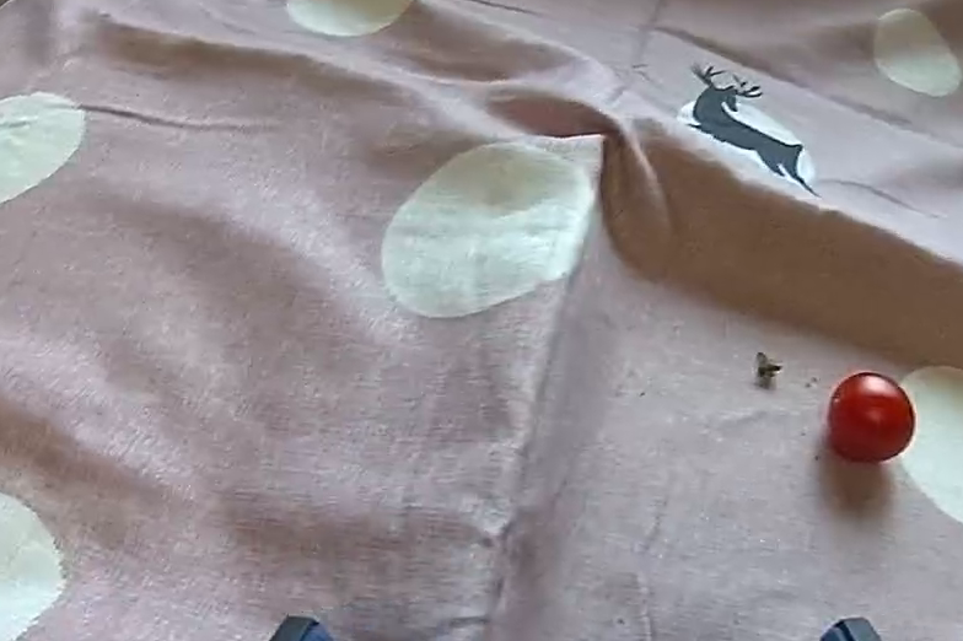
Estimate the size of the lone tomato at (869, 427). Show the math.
Real size ~ 2.9 cm
Endpoints: (868, 464), (873, 372)
Size in the image = sqrt((873 - 868)**2 + (464 - 372)**2) = 92 px
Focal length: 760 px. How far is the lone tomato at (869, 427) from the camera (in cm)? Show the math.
Depth = focal length * real size / size in the image = 760 * 2.9 / 92 = 24.0 cm
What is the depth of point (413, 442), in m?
0.17
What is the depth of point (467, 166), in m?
0.23
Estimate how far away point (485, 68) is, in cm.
28.1
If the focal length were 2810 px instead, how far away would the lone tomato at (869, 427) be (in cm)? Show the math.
Depth = focal length * real size / size in the image = 2810 * 2.9 / 92 = 88.6 cm
